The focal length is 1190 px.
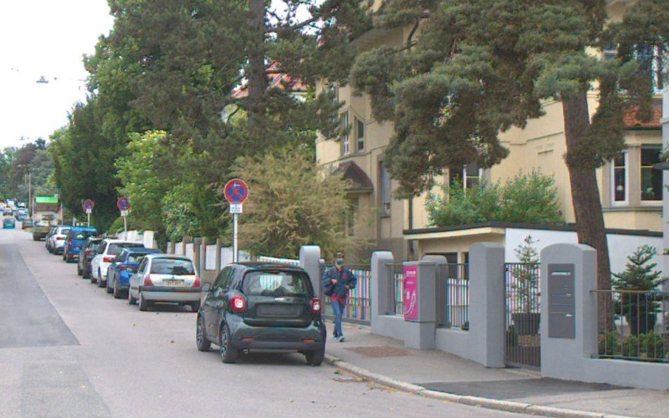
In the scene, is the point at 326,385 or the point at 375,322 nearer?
the point at 326,385

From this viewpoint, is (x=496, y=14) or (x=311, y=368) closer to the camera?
(x=496, y=14)

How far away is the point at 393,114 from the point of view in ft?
62.8

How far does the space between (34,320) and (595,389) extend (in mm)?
15377

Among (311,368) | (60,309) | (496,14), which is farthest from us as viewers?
(60,309)

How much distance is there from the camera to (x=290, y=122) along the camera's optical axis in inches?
1474

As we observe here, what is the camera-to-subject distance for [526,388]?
1587cm

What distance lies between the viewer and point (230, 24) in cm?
3842

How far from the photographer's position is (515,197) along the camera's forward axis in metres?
38.0

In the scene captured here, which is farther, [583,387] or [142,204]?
[142,204]

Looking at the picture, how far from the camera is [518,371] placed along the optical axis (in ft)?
58.8

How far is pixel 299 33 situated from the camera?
40.8m

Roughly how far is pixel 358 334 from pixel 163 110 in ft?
57.6

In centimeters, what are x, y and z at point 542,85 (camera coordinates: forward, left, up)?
(1590, -267, 152)

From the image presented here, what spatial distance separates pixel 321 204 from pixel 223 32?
6.28 m

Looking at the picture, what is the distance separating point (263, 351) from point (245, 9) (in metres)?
22.4

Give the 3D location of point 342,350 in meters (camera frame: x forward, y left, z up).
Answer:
(20.83, -0.13, -2.34)

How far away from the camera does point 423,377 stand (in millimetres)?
16989

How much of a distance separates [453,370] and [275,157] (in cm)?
1877

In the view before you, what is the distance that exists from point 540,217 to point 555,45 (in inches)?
829

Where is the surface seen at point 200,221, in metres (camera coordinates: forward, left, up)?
(41.28, 4.66, -0.40)

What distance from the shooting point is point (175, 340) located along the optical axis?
22.1 meters

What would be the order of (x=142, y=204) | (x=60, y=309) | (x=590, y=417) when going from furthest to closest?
(x=142, y=204), (x=60, y=309), (x=590, y=417)
